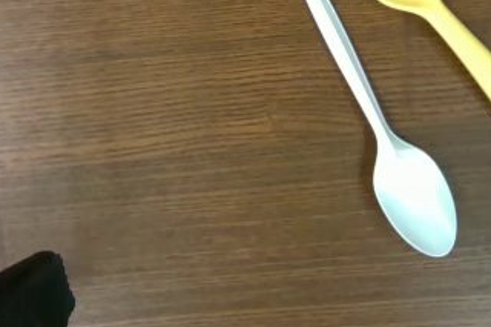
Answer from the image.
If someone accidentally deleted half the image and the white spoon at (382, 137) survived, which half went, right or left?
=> left
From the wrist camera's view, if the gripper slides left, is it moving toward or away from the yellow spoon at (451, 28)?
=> away from
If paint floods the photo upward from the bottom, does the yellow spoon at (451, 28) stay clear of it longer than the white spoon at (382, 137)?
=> yes
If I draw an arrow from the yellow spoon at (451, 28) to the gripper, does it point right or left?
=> left
